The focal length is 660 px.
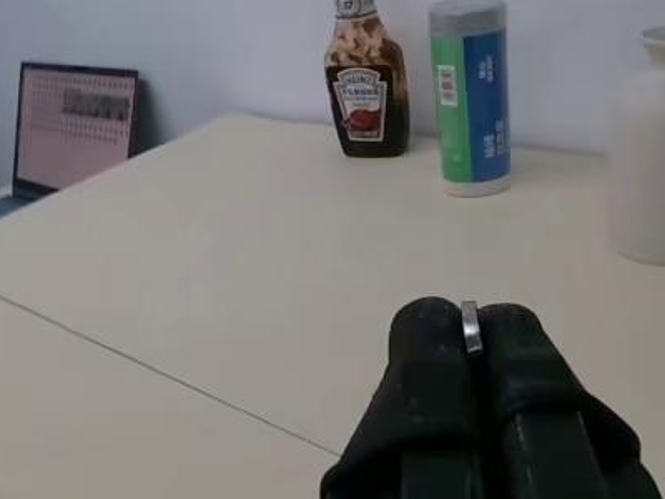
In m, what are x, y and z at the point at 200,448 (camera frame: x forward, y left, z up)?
(0.357, 0.071, -0.108)

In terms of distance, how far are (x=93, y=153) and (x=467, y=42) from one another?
0.75 meters

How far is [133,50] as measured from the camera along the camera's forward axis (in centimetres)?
100.9

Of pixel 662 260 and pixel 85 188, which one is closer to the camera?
pixel 662 260

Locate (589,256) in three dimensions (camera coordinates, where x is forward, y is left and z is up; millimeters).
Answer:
(458, -186, -5)

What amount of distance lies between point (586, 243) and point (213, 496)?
31.7 cm

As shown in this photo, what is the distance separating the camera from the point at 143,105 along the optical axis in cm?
105.1

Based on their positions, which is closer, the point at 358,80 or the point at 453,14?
the point at 453,14

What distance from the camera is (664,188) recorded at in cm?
41.0

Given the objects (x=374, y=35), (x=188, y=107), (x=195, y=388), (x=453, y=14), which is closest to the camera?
(x=195, y=388)

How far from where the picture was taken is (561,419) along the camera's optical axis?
65mm

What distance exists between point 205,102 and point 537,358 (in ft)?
3.06

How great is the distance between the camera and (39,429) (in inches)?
15.58

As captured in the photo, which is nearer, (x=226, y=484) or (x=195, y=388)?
(x=226, y=484)

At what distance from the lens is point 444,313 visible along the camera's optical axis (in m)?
0.09

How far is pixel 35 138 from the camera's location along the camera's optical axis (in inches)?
47.43

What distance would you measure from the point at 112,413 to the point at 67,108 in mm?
859

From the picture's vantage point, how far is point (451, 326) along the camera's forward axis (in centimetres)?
9.1

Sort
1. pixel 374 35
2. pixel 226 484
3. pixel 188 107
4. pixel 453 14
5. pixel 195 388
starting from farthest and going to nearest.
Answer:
pixel 188 107
pixel 374 35
pixel 453 14
pixel 195 388
pixel 226 484

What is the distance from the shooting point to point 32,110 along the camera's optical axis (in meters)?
1.21

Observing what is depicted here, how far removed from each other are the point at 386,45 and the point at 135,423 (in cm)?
43.0

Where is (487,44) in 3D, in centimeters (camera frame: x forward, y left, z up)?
(52.0, -12.5, 16.4)

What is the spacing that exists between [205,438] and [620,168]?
0.32 metres
